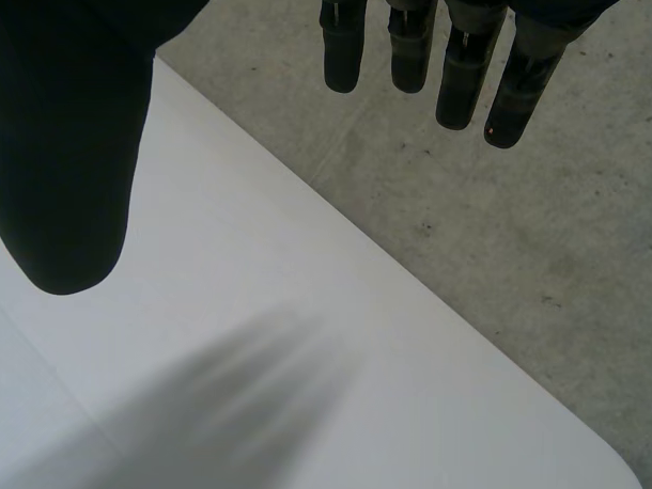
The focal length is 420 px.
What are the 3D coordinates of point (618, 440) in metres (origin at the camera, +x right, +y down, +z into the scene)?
(0.424, 0.285, 0.607)

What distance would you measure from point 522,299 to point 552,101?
0.29m

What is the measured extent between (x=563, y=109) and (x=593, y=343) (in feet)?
1.10

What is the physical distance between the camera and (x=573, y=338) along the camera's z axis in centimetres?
61.2

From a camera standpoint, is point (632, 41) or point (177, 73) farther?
point (177, 73)

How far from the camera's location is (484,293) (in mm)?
653

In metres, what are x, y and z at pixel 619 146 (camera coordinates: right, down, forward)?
(0.391, -0.130, 0.554)

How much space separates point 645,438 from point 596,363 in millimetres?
119

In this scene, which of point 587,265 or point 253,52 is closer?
point 587,265

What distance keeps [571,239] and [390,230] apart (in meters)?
0.26

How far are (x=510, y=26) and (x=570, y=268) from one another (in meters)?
0.35

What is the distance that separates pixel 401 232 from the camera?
69.3 centimetres

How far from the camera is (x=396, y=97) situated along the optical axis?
2.175ft

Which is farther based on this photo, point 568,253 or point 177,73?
point 177,73

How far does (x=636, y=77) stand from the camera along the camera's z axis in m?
0.54

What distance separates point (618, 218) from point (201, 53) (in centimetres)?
75.2

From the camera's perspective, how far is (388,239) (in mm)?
703

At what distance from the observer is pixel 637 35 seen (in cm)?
52.8

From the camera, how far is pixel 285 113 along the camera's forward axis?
0.74m

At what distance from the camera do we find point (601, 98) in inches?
21.81

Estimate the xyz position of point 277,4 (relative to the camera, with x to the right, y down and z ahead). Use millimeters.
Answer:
(-84, -415, 719)
